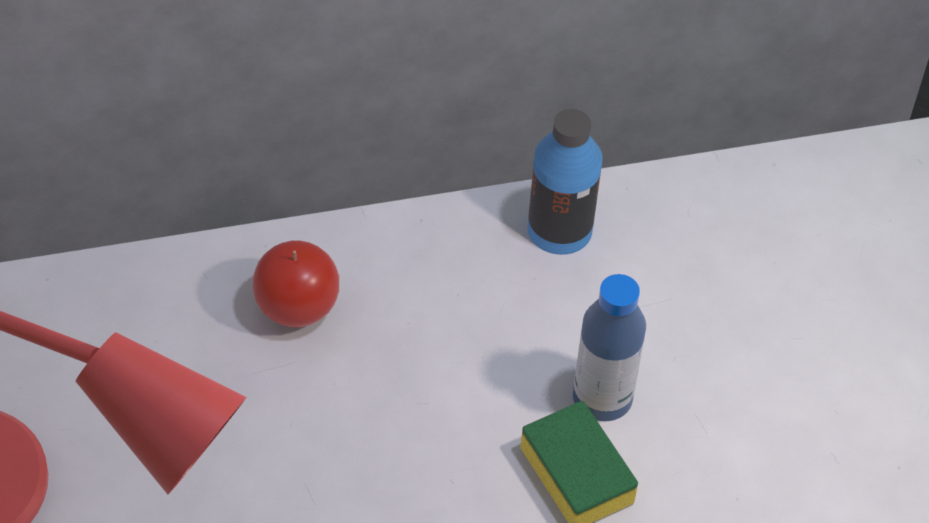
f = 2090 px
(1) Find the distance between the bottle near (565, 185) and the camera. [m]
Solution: Depth: 1.69 m.
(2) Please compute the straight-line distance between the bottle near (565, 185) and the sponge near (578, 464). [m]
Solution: 0.23 m or so.
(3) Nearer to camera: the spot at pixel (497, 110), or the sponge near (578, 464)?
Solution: That's the sponge near (578, 464).
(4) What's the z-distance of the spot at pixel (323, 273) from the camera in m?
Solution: Maybe 1.67 m.
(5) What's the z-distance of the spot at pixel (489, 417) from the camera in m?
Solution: Roughly 1.67 m from the viewpoint.
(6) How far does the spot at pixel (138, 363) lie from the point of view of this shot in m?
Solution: Roughly 1.29 m from the viewpoint.
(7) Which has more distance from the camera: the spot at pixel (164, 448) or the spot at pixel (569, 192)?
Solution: Farther: the spot at pixel (569, 192)
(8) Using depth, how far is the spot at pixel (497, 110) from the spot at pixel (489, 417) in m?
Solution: About 0.69 m.
